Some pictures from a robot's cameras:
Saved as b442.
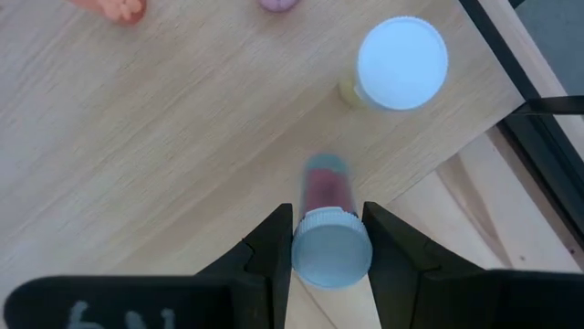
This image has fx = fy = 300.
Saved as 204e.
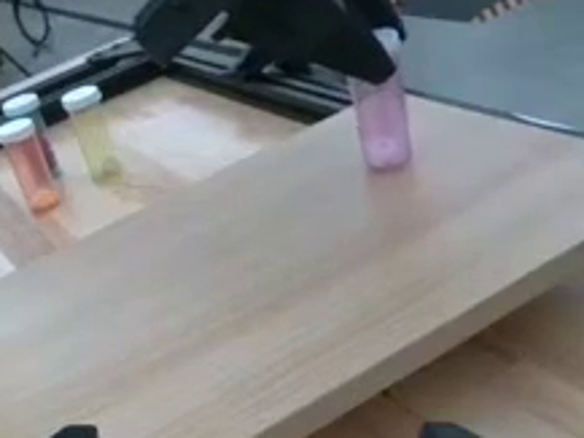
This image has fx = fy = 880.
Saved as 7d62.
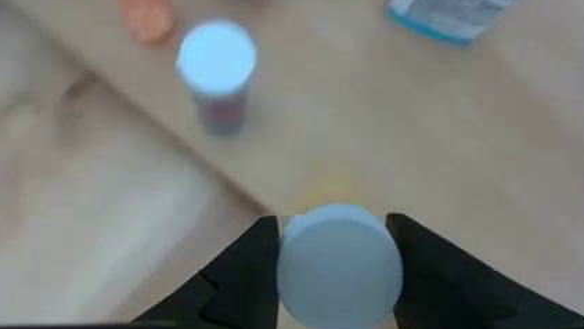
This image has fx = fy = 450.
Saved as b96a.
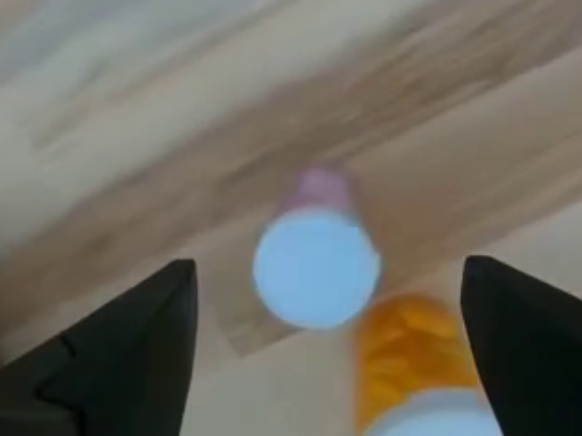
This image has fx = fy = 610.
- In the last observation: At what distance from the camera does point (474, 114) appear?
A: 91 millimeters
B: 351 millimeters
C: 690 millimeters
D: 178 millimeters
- D
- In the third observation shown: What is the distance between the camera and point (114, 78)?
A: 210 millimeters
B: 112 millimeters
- A
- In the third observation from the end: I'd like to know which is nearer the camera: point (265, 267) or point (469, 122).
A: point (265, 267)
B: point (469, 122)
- A
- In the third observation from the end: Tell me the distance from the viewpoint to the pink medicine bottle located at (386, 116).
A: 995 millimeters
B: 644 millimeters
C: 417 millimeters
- C
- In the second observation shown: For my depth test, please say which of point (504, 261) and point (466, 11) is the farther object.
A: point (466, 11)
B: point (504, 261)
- A
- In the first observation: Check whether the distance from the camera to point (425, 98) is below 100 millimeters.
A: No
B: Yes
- B
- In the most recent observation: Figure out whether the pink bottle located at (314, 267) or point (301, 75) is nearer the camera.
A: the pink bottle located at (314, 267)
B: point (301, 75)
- A
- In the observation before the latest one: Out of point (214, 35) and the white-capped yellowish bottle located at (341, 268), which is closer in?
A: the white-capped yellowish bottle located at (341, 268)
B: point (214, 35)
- A
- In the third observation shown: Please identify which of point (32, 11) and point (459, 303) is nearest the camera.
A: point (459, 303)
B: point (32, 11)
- A
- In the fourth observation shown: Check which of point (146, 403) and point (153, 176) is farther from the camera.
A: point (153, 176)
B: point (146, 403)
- A
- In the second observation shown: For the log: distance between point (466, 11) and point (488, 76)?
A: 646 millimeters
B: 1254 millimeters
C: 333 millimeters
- A
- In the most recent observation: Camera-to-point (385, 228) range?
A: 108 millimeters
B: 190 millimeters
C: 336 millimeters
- B
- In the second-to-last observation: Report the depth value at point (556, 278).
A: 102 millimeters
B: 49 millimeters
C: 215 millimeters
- C
